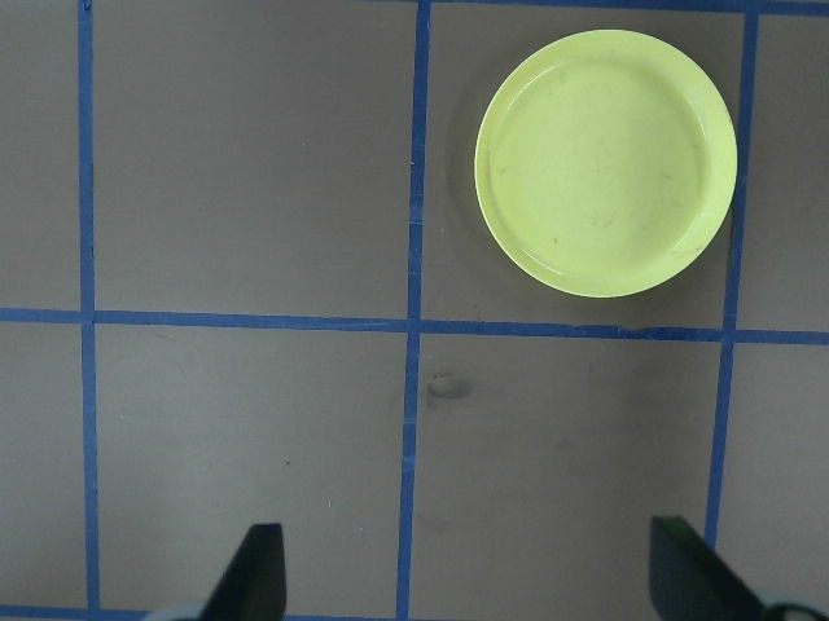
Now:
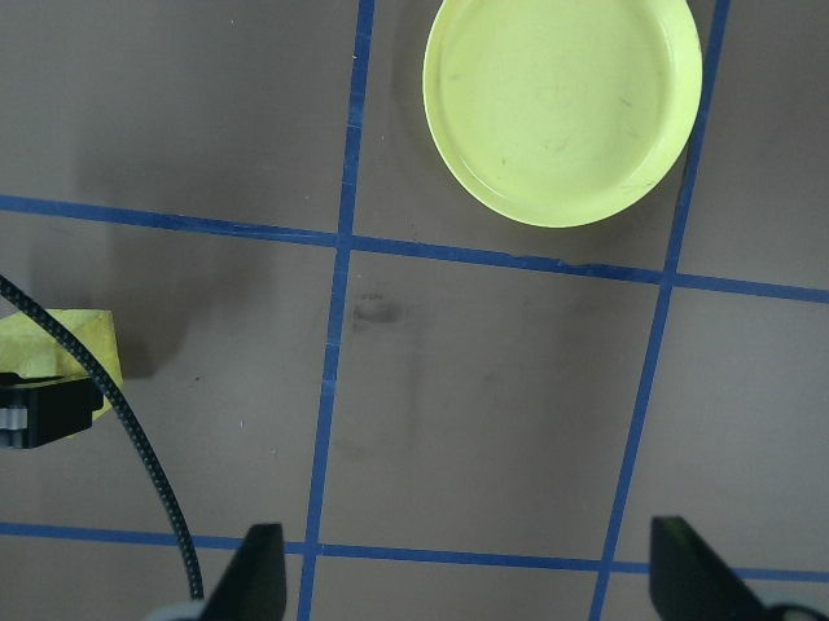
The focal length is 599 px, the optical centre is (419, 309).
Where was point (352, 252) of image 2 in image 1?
[422, 335]
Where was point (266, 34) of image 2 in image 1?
[333, 152]
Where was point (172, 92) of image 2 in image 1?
[256, 209]
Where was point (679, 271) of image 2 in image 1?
[738, 327]
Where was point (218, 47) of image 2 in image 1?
[293, 167]
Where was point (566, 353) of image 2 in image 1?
[635, 416]
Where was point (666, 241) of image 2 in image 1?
[722, 299]
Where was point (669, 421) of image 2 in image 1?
[748, 476]
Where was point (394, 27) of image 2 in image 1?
[445, 134]
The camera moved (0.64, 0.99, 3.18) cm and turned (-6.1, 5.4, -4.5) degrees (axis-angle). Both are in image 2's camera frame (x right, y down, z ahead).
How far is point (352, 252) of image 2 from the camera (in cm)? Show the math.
Match in image 1: (422, 335)
Lens distortion: small
Corrected for the turn = (422, 335) rotated by (6.1, -5.4, 4.5) degrees = (366, 269)
Parallax in y = 269 − 252 = 17 px
Pixels from centre = 269 − 309 = -40 px
Depth = (focal length × move down − pixels from centre × move ahead) / parallax = (599 × 0.99 − (-40) × 3.18) / 17 = (593.01 − (-127.2)) / 17 = 720.21 / 17 = 42.4 cm
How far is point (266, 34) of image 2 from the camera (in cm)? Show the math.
Match in image 1: (333, 152)
Lens distortion: small
Corrected for the turn = (333, 152) rotated by (6.1, -5.4, 4.5) degrees = (286, 69)
Parallax in y = 69 − 34 = 35 px
Pixels from centre = 69 − 309 = -240 px
Depth = (focal length × move down − pixels from centre × move ahead) / parallax = (599 × 0.99 − (-240) × 3.18) / 35 = (593.01 − (-763.2)) / 35 = 1356.21 / 35 = 38.7 cm
